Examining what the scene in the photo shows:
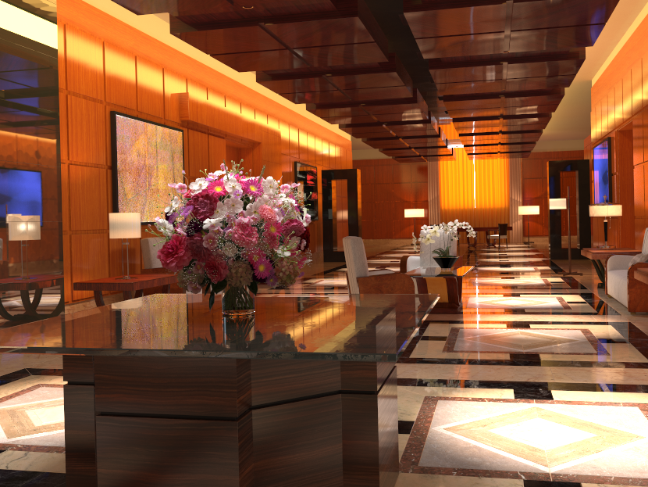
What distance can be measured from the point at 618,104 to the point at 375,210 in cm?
1837

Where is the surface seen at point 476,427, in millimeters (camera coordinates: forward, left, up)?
(3753, -827, -992)

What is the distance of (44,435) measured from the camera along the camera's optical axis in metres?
3.84

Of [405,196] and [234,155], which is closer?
[234,155]

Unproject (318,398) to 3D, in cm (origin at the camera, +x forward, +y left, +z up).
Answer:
(257, 2, -57)

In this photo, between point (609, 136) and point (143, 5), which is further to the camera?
point (609, 136)

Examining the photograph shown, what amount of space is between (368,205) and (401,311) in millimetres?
27365

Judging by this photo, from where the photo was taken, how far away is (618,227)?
12476 millimetres

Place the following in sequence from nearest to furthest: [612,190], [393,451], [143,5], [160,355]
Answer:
1. [160,355]
2. [393,451]
3. [143,5]
4. [612,190]

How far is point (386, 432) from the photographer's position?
2.77 metres

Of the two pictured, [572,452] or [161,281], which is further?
[161,281]

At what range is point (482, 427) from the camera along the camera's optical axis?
3736 mm

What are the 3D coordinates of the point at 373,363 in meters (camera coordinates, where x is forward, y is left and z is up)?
(2.59, -0.19, -0.45)

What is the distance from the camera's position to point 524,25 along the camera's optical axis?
25.3ft

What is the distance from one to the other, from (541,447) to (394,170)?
26.8 metres

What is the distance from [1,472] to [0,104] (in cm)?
455

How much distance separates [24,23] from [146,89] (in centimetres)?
265

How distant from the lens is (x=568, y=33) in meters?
8.07

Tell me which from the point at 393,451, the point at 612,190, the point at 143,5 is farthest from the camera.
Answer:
the point at 612,190

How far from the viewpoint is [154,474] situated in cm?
238

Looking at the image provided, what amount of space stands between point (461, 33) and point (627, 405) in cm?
519

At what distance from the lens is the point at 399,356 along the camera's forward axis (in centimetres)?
206

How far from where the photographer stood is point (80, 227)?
816 cm
